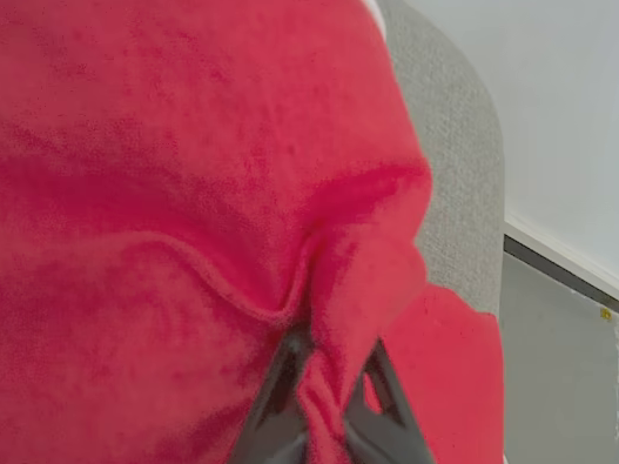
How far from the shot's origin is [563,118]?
1.927 ft

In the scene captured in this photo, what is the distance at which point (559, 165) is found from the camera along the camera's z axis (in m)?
0.650

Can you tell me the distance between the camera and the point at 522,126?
2.008 ft

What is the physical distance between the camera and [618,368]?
3.066ft

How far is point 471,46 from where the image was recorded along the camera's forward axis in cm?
54.1

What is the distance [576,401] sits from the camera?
0.867 metres

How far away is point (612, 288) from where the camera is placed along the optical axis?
85.5 centimetres

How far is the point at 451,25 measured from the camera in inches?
20.73
